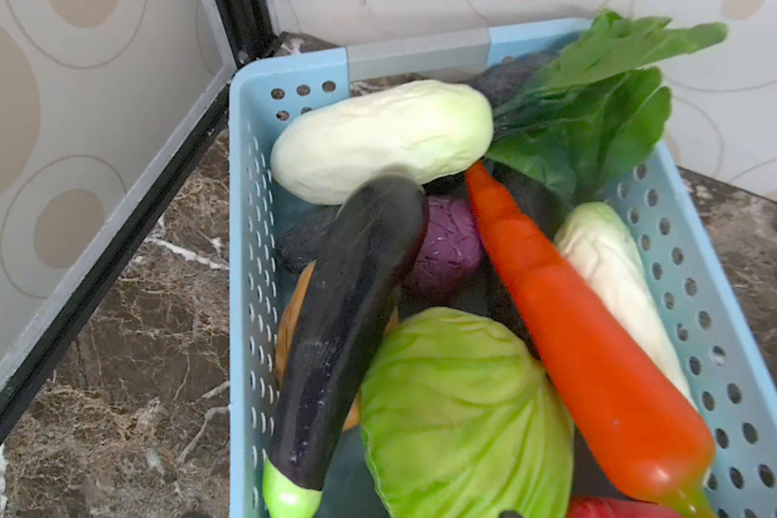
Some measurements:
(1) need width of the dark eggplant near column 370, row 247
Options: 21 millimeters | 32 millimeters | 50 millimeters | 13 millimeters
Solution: 32 millimeters
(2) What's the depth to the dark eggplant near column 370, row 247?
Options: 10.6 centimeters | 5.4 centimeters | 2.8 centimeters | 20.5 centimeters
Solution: 20.5 centimeters
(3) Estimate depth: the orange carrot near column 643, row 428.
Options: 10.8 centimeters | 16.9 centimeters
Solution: 16.9 centimeters
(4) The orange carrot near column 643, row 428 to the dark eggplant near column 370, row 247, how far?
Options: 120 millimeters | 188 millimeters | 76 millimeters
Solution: 120 millimeters
